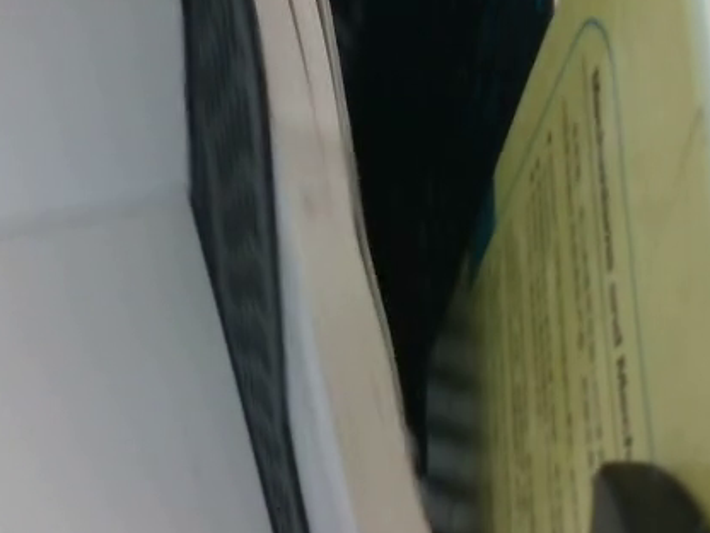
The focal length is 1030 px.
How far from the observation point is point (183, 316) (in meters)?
0.520

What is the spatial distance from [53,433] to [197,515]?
78mm

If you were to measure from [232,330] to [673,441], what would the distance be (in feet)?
1.231

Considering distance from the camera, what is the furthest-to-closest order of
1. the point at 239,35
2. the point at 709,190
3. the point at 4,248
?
the point at 4,248 → the point at 239,35 → the point at 709,190

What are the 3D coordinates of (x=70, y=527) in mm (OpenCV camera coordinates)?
(-129, 119, 470)

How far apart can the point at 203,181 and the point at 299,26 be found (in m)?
0.193

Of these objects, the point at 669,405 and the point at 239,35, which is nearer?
the point at 669,405

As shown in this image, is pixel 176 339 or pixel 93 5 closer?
pixel 93 5

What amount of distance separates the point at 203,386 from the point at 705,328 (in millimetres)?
429

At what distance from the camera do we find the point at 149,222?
53.4 cm

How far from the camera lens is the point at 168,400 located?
1.646 feet

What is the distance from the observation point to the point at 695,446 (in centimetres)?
9.9

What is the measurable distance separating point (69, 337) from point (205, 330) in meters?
0.066

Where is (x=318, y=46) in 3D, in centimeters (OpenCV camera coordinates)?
(-1.0, -5.8, 27.1)

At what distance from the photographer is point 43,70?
1.376 ft

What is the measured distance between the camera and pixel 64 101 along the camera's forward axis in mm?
439

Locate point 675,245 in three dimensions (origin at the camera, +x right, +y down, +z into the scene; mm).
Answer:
(32, -2, 104)

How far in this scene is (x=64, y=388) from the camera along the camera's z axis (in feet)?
1.621

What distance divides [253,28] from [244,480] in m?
0.279

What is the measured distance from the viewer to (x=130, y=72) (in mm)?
434

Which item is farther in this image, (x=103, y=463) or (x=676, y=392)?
(x=103, y=463)

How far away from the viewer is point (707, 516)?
0.317 feet

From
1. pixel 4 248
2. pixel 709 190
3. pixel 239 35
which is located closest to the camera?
pixel 709 190
